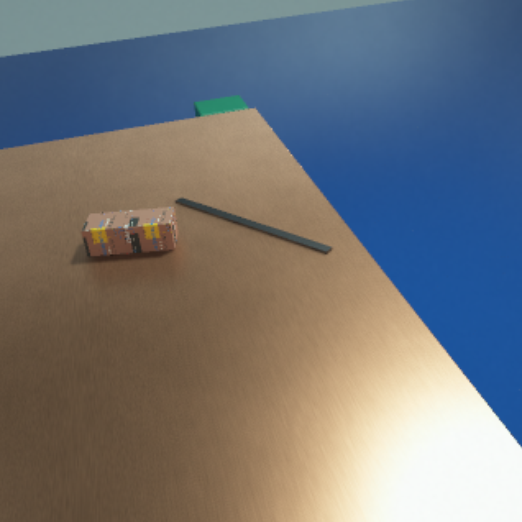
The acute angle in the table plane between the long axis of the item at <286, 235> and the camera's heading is 46°.
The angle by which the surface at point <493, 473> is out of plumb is 90°.
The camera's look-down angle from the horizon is 32°.
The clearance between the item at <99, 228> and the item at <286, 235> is 4.8 centimeters.
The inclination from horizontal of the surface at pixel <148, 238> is 90°.
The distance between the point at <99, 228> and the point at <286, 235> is 19.5 centimeters.
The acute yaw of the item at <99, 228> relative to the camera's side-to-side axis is 1°.
